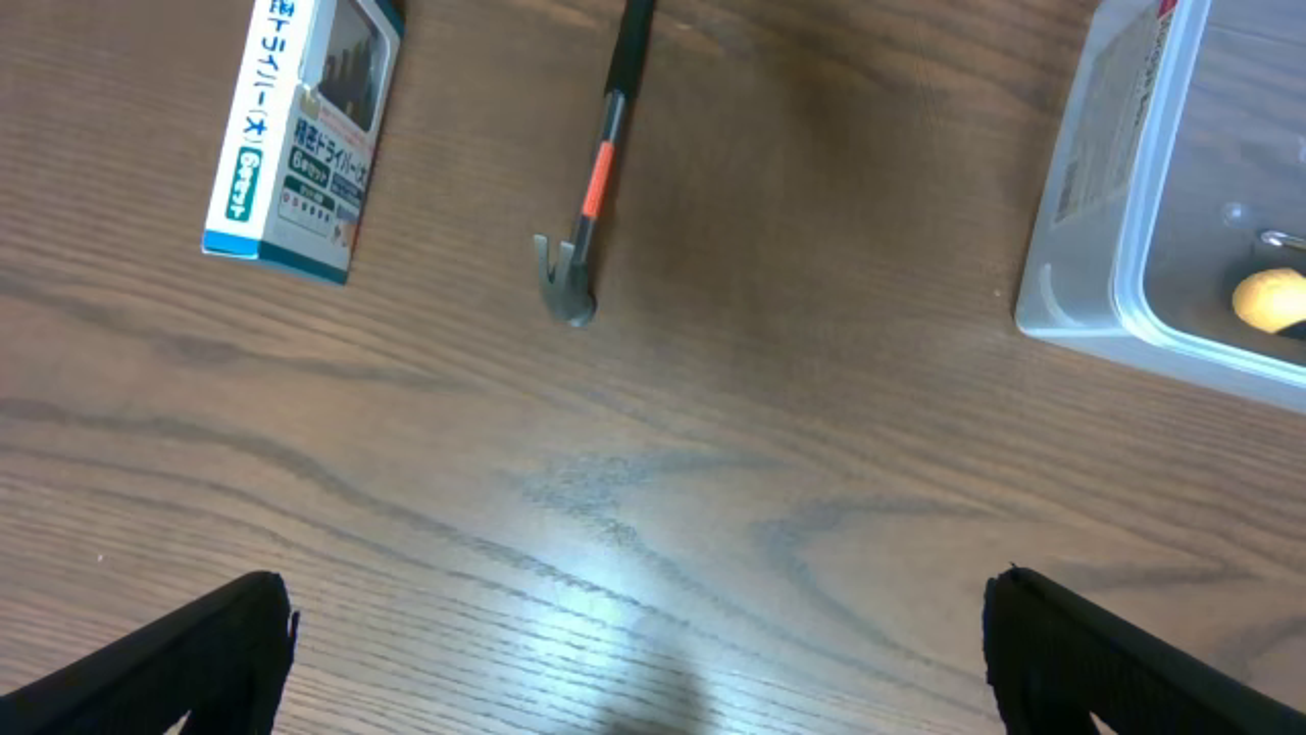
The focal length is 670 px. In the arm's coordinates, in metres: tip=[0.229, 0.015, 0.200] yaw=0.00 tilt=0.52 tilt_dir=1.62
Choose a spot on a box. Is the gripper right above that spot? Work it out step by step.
Box: at (288, 201)
Spot straight below the gripper: (665, 469)
Gap right in the image: about -0.145 m
Gap up in the image: about 0.106 m
Image right, in the arm's axes = (cos(yaw), sin(yaw)) = (cos(0.00), sin(0.00)) = (1.000, 0.000)
Image up, in the arm's axes = (-sin(yaw), cos(yaw)) = (0.000, 1.000)
Move = gap right * image right + gap up * image up = -0.145 * (1.000, 0.000) + 0.106 * (0.000, 1.000) = (-0.145, 0.106) m
New position = tip + move = (0.229, 0.015) + (-0.145, 0.106) = (0.084, 0.121) m
Distance to move = sqrt((-0.145)^2 + 0.106^2) = 0.180 m
Lined up (within 0.02 m)? 0.180 >= 0.02, so no
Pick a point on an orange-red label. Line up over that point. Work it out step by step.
Orange-red label: at (592, 207)
Spot straight below the gripper: (665, 469)
Gap right in the image: about -0.031 m
Gap up in the image: about 0.112 m
Image right, in the arm's axes = (cos(yaw), sin(yaw)) = (cos(0.00), sin(0.00)) = (1.000, 0.000)
Image up, in the arm's axes = (-sin(yaw), cos(yaw)) = (0.000, 1.000)
Move = gap right * image right + gap up * image up = -0.031 * (1.000, 0.000) + 0.112 * (0.000, 1.000) = (-0.031, 0.112) m
New position = tip + move = (0.229, 0.015) + (-0.031, 0.112) = (0.198, 0.127) m
Distance to move = sqrt((-0.031)^2 + 0.112^2) = 0.116 m
Lined up before the move (within 0.02 m)? 0.116 >= 0.02, so no
